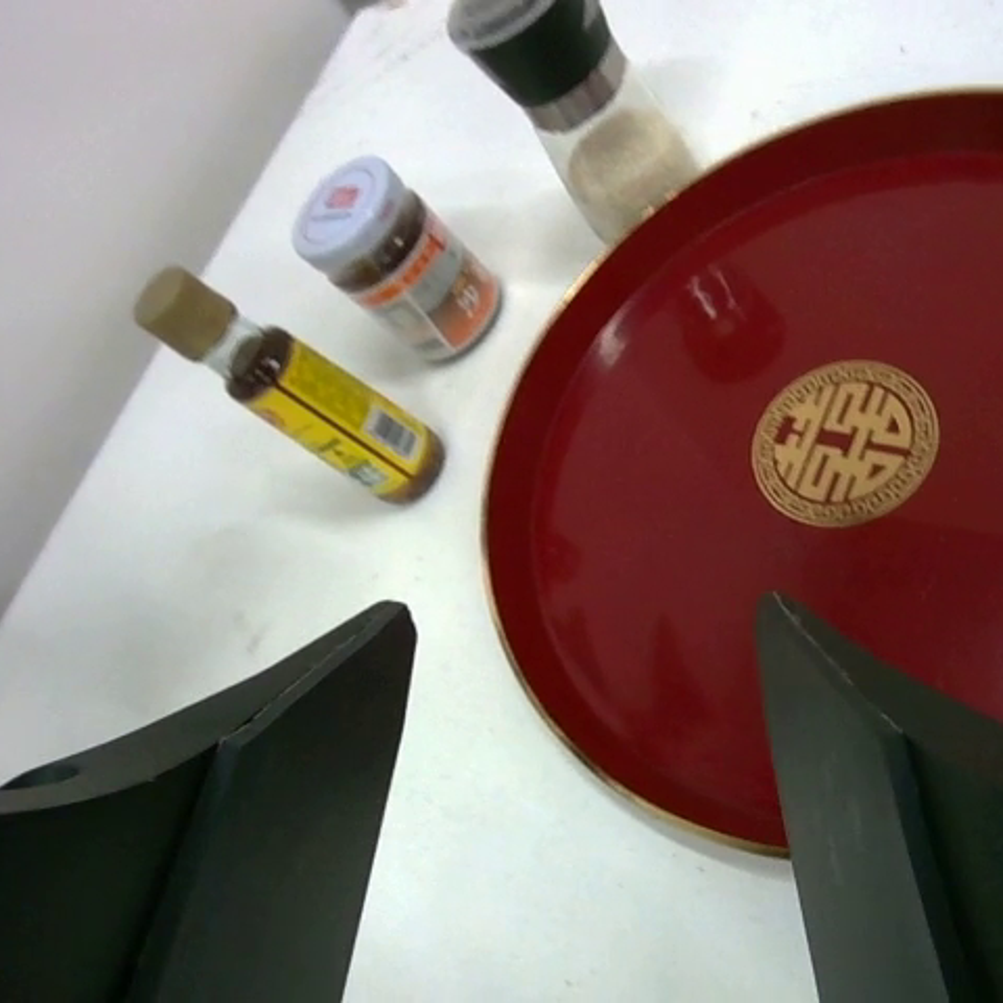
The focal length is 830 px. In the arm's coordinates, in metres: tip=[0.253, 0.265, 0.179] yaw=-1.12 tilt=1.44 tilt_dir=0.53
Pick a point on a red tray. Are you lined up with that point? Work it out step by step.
Red tray: at (928, 375)
Spot straight below the gripper: (830, 783)
Offset right in the picture: about 0.060 m
Offset up in the picture: about 0.140 m
Picture right, in the arm's axes = (cos(yaw), sin(yaw)) = (cos(-1.12), sin(-1.12)) = (0.436, -0.900)
Picture up, in the arm's axes = (-sin(yaw), cos(yaw)) = (0.900, 0.436)
Move = offset right * picture right + offset up * picture up = 0.060 * (0.436, -0.900) + 0.140 * (0.900, 0.436) = (0.152, 0.007) m
Goal = tip + move = (0.253, 0.265) + (0.152, 0.007) = (0.405, 0.272) m
Distance to move = sqrt(0.152^2 + 0.007^2) = 0.152 m
Lined up (within 0.02 m)? 0.152 >= 0.02, so no
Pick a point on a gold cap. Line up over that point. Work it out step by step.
Gold cap: at (176, 308)
Spot straight below the gripper: (830, 783)
Offset right in the picture: about -0.183 m
Offset up in the picture: about 0.168 m
Picture right, in the arm's axes = (cos(yaw), sin(yaw)) = (cos(-1.12), sin(-1.12)) = (0.436, -0.900)
Picture up, in the arm's axes = (-sin(yaw), cos(yaw)) = (0.900, 0.436)
Move = offset right * picture right + offset up * picture up = -0.183 * (0.436, -0.900) + 0.168 * (0.900, 0.436) = (0.071, 0.238) m
Goal = tip + move = (0.253, 0.265) + (0.071, 0.238) = (0.324, 0.503) m
Distance to move = sqrt(0.071^2 + 0.238^2) = 0.248 m
Already lined up (within 0.02 m)? 0.248 >= 0.02, so no
